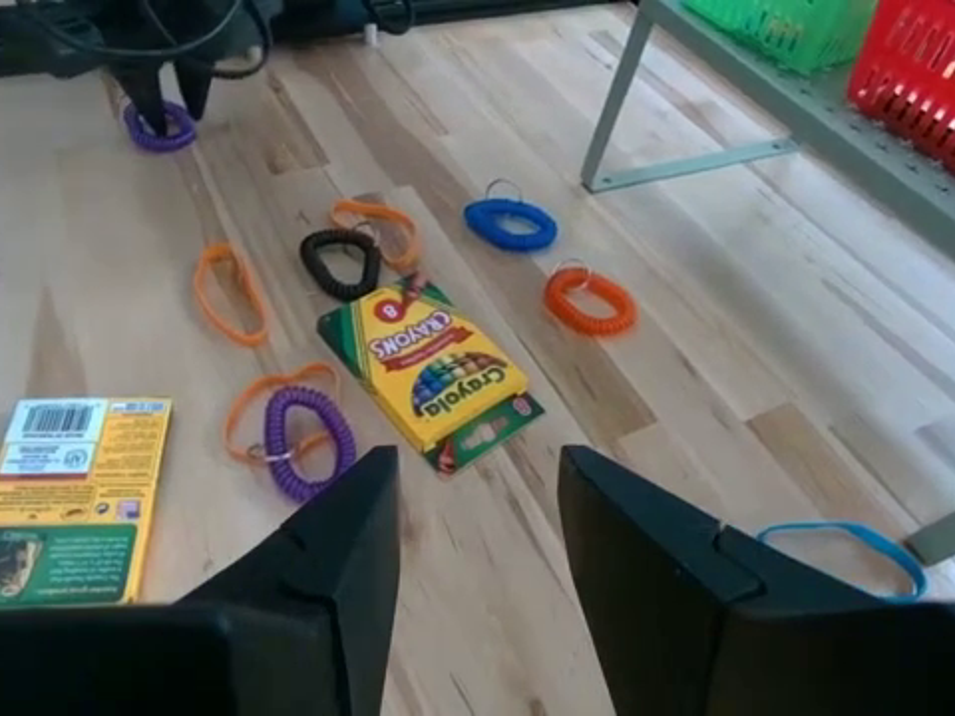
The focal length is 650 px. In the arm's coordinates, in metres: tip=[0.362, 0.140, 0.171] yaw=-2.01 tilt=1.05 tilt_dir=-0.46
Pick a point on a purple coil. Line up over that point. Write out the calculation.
Purple coil: pixel (291, 396)
Spot straight below the gripper: (440, 700)
Error right in the image ≈ -0.073 m
Error up in the image ≈ 0.128 m
Image right, in the arm's axes = (cos(yaw), sin(yaw)) = (cos(-2.01), sin(-2.01)) = (-0.425, -0.905)
Image up, in the arm's axes = (-sin(yaw), cos(yaw)) = (0.905, -0.425)
Move = error right × image right + error up × image up = -0.073 × (-0.425, -0.905) + 0.128 × (0.905, -0.425) = (0.147, 0.012) m
Target = tip + move = (0.362, 0.140) + (0.147, 0.012) = (0.509, 0.152) m
Length of the move = √(0.147² + 0.012²) = 0.147 m
Lined up already (within 0.02 m)? 0.147 ≥ 0.02, so no
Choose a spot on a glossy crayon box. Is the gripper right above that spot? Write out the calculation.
Glossy crayon box: pixel (438, 374)
Spot straight below the gripper: (440, 700)
Error right in the image ≈ -0.001 m
Error up in the image ≈ 0.152 m
Image right, in the arm's axes = (cos(yaw), sin(yaw)) = (cos(-2.01), sin(-2.01)) = (-0.425, -0.905)
Image up, in the arm's axes = (-sin(yaw), cos(yaw)) = (0.905, -0.425)
Move = error right × image right + error up × image up = -0.001 × (-0.425, -0.905) + 0.152 × (0.905, -0.425) = (0.138, -0.064) m
Target = tip + move = (0.362, 0.140) + (0.138, -0.064) = (0.500, 0.076) m
Length of the move = √(0.138² + (-0.064)²) = 0.152 m
Lined up (within 0.02 m)? 0.152 ≥ 0.02, so no
